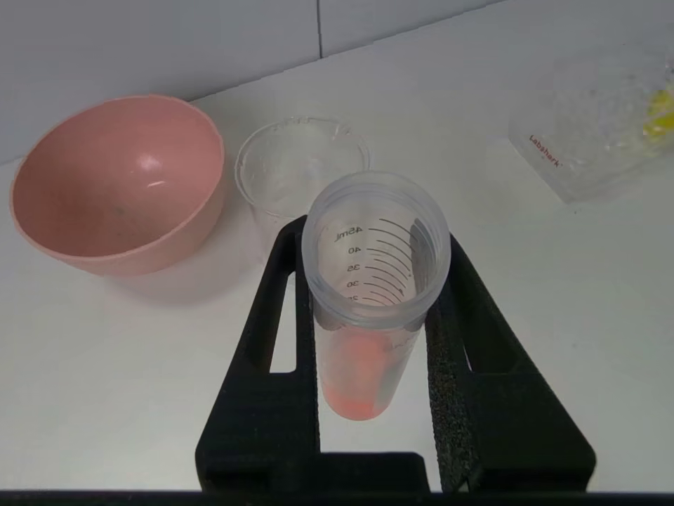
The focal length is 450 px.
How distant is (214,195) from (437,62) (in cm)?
29.6

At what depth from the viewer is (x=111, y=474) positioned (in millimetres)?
288

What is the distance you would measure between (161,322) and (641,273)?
36.3cm

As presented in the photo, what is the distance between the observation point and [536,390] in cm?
7.5

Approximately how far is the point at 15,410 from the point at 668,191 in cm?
53.2

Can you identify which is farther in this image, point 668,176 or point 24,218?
point 668,176

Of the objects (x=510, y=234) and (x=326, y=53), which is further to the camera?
(x=326, y=53)

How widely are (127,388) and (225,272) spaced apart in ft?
0.357

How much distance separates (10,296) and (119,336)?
0.344 ft

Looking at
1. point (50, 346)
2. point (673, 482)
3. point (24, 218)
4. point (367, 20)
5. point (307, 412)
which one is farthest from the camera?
point (367, 20)

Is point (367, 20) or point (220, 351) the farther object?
point (367, 20)

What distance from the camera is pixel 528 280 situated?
0.345m

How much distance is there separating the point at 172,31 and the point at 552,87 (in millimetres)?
360

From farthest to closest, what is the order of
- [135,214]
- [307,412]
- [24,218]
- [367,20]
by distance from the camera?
[367,20] > [135,214] > [24,218] > [307,412]

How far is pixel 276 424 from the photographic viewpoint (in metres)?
0.071

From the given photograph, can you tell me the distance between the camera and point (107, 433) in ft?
0.985

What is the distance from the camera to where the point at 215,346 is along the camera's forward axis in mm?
328

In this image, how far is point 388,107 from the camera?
44.0 centimetres

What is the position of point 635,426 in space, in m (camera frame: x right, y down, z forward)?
(0.189, 0.110, 0.291)

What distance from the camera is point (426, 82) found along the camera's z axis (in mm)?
456

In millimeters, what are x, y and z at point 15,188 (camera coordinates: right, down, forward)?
(-223, -45, 305)

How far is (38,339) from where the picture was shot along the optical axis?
335 mm

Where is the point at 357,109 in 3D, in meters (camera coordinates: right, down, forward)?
(0.020, -0.139, 0.440)
